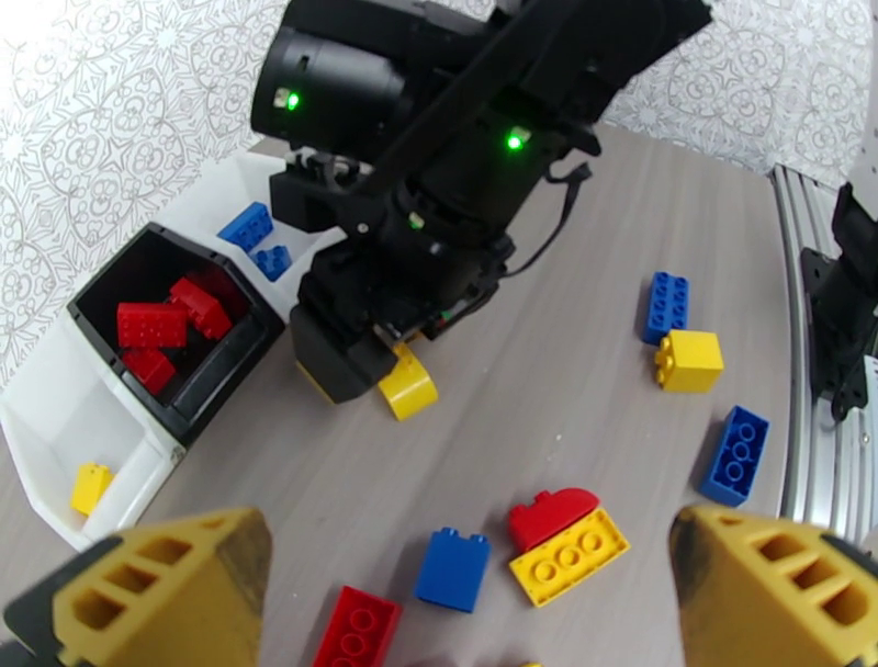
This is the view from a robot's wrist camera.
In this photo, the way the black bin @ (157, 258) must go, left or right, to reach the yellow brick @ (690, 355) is right.
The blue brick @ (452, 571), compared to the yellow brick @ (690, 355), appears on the left side in the image.
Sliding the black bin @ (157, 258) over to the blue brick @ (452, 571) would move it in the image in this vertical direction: down.
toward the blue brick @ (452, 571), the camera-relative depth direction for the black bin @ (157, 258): closer
